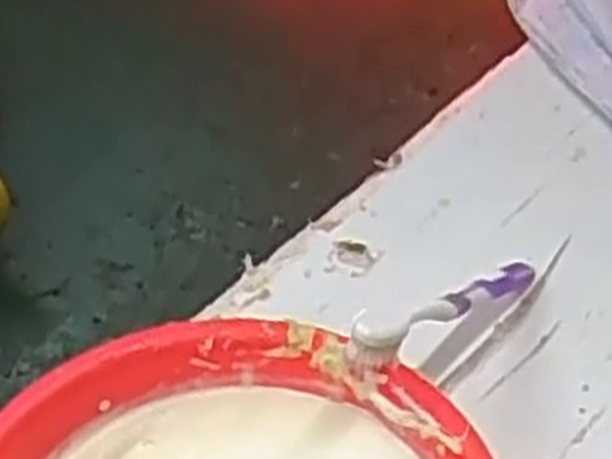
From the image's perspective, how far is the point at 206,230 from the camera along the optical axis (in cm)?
61.1

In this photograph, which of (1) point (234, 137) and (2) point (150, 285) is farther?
(1) point (234, 137)

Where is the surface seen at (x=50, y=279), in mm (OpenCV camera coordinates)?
(-135, 27, 597)

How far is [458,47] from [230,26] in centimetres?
60.4

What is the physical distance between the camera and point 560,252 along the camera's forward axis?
56.1 centimetres

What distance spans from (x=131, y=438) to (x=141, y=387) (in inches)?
0.79

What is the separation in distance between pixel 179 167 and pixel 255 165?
0.04 meters

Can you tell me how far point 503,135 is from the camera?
2.064ft

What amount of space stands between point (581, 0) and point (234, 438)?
0.43 m

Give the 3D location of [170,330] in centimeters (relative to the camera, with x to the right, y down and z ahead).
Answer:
(-5.2, 3.9, 42.4)

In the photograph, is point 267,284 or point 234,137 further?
point 234,137

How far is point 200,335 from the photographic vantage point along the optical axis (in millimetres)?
427

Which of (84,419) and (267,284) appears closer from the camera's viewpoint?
(84,419)

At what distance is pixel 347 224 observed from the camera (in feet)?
1.87

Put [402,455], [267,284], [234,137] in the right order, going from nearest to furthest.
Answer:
[402,455] < [267,284] < [234,137]

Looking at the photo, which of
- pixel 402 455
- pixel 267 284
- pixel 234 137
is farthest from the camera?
pixel 234 137

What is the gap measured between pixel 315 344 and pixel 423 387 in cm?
4.6

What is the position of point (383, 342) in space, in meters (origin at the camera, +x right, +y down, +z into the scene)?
(0.028, 0.041, 0.392)

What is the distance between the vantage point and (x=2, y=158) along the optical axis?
634 mm

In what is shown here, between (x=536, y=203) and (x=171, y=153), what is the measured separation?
220 mm

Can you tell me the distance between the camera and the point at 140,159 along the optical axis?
66.1 centimetres

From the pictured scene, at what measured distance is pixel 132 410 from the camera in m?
0.42

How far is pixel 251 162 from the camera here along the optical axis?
64.7 cm
